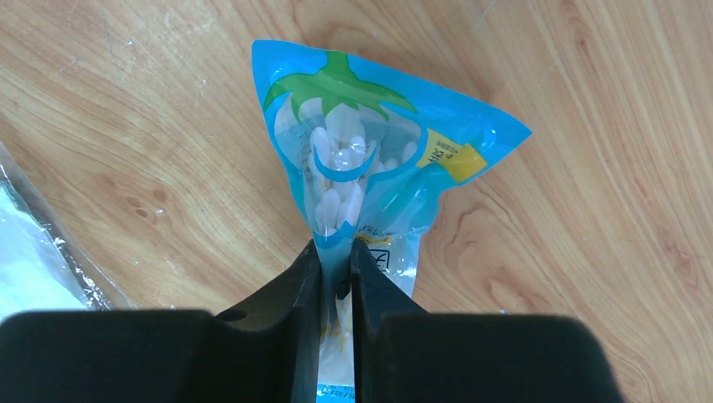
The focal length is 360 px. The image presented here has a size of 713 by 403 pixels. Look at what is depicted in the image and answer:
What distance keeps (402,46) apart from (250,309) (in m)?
0.102

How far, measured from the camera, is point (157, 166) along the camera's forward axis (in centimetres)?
13.8

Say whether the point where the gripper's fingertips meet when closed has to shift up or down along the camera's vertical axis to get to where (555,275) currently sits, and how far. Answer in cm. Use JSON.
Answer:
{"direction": "down", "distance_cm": 2.0}

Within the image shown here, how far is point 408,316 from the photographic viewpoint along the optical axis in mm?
34

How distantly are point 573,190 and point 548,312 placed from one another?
0.247 feet

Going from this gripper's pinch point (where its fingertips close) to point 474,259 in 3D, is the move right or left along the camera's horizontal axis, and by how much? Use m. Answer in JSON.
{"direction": "right", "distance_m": 0.065}

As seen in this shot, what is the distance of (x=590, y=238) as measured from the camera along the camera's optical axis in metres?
0.179

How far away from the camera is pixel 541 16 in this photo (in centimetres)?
13.0

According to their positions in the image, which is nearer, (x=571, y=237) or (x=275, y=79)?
(x=275, y=79)

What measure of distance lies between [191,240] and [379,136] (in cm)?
9.3

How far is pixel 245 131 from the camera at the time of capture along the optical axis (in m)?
0.136

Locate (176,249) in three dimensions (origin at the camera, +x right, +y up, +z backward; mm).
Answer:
(-76, -22, -155)

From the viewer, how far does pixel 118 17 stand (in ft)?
0.377

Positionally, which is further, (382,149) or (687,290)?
(687,290)

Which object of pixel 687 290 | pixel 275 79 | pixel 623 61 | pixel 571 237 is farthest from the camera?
pixel 687 290

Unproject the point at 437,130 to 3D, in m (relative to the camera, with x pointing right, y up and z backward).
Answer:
(0.029, 0.024, -0.124)

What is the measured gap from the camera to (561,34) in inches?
5.26

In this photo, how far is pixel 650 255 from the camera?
0.189 m

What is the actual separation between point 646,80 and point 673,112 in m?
0.023

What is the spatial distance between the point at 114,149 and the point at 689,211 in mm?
262

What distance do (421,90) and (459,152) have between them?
0.027m

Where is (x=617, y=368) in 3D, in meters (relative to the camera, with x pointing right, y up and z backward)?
(0.169, -0.109, -0.229)

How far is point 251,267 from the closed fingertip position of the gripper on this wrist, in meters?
0.044

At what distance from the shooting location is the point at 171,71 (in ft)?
0.407

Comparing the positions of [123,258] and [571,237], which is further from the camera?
[571,237]

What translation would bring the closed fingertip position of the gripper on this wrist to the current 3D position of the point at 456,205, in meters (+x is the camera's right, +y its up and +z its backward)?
(0.052, 0.017, -0.012)

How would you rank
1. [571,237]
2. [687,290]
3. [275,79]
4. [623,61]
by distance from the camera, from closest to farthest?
[275,79]
[623,61]
[571,237]
[687,290]
